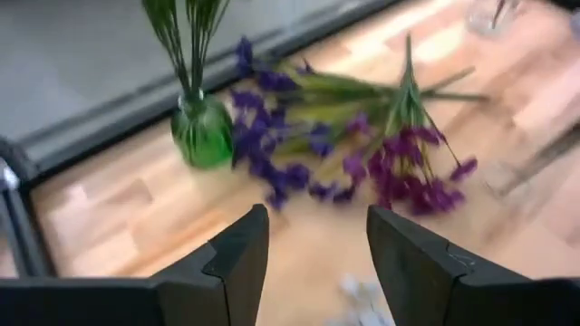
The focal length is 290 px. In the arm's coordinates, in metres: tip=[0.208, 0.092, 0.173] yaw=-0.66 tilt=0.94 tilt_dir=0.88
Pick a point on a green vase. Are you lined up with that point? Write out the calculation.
Green vase: at (202, 120)
Going straight down, the gripper lands at: (295, 302)
Offset right in the picture ≈ -0.097 m
Offset up in the picture ≈ 0.160 m
Picture right, in the arm's axes = (cos(yaw), sin(yaw)) = (cos(-0.66), sin(-0.66)) = (0.790, -0.613)
Picture up, in the arm's axes = (-sin(yaw), cos(yaw)) = (0.613, 0.790)
Move = offset right · picture right + offset up · picture up = -0.097 · (0.790, -0.613) + 0.160 · (0.613, 0.790) = (0.021, 0.186) m
Goal = tip + move = (0.208, 0.092) + (0.021, 0.186) = (0.229, 0.278) m
Distance to move = √(0.021² + 0.186²) = 0.187 m
Lined up (within 0.02 m)? 0.187 ≥ 0.02, so no
